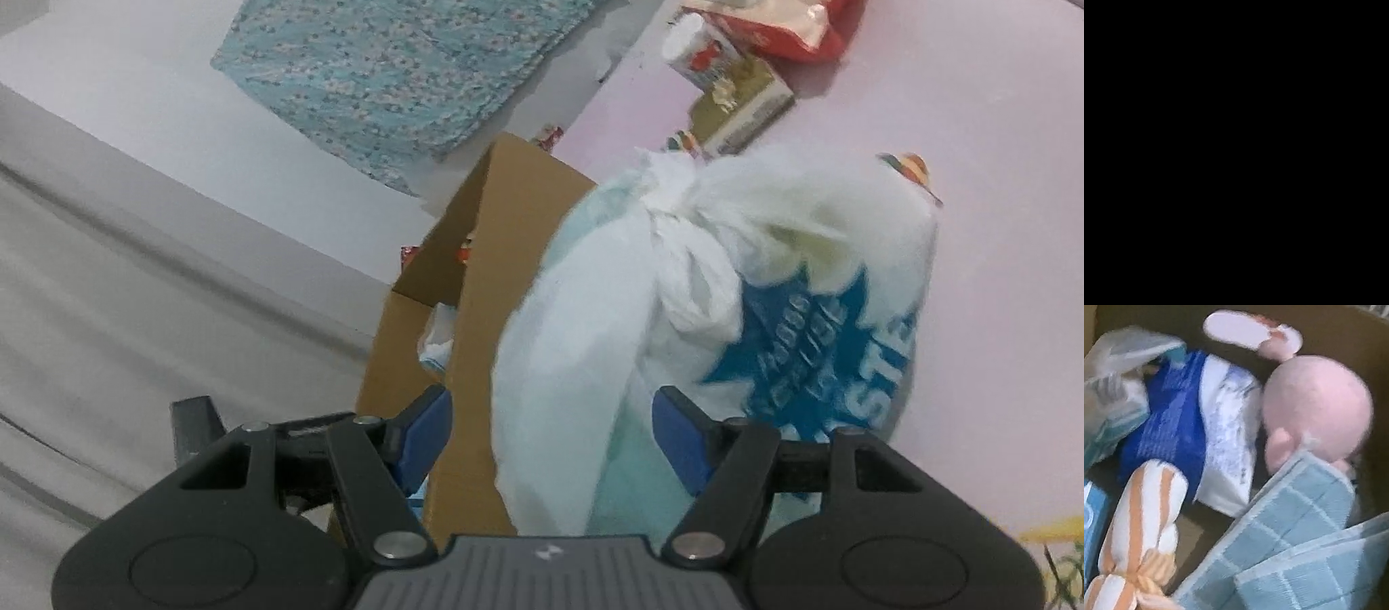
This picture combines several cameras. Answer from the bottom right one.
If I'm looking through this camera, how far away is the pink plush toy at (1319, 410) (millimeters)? 274 mm.
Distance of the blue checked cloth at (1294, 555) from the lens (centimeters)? 23.0 cm.
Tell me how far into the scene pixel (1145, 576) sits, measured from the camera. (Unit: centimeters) 19.9 cm.
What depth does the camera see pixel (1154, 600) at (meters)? 0.195 m.
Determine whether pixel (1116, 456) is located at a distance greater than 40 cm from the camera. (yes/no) No.
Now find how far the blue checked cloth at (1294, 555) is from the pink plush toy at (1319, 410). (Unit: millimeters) 100 mm.
